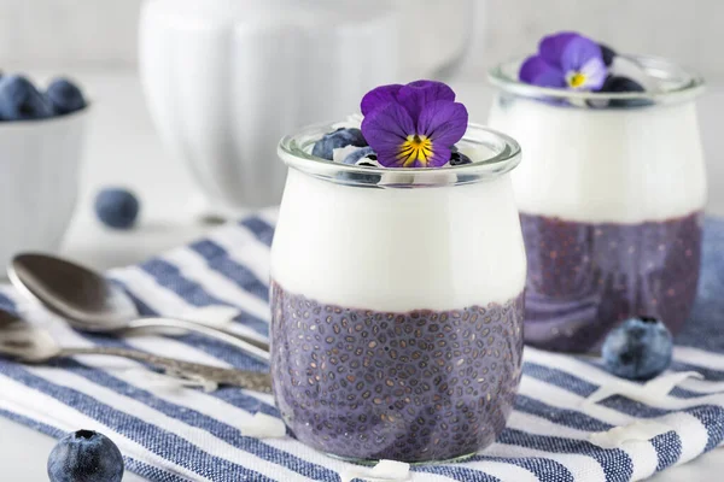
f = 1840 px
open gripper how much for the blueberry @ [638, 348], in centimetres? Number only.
1.9

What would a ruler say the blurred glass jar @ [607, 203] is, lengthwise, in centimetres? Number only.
9.0

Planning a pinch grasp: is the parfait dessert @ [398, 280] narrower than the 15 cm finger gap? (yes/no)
yes

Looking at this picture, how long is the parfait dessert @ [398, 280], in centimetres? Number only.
9.8

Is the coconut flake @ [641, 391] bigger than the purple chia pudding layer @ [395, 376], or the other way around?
purple chia pudding layer

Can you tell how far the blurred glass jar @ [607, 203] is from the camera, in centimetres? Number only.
56.1

